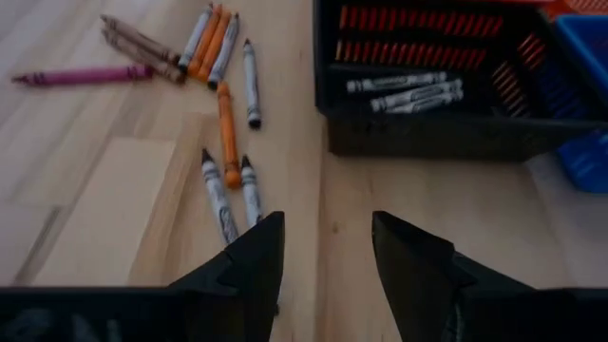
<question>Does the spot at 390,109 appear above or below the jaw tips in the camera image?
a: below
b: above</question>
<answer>b</answer>
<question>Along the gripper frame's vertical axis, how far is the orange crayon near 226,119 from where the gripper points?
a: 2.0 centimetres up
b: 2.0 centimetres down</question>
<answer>a</answer>
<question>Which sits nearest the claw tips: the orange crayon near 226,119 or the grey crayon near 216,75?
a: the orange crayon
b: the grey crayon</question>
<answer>a</answer>
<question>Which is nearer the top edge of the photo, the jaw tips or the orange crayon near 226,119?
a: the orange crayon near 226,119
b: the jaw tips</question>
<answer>a</answer>
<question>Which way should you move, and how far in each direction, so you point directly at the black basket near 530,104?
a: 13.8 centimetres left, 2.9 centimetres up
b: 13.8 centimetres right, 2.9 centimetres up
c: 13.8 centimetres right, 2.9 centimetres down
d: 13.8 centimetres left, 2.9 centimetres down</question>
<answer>b</answer>
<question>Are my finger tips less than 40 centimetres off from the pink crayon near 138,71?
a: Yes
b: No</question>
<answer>a</answer>
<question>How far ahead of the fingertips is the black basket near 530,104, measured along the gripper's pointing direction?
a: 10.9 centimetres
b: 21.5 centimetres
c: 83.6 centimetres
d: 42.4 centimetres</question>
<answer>a</answer>
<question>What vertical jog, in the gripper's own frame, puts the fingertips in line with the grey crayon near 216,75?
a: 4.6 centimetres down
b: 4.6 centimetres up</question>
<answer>b</answer>
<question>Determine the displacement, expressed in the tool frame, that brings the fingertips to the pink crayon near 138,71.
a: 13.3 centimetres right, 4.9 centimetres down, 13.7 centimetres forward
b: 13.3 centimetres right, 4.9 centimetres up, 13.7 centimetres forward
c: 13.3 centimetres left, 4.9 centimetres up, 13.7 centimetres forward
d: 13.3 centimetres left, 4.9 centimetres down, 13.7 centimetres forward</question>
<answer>c</answer>
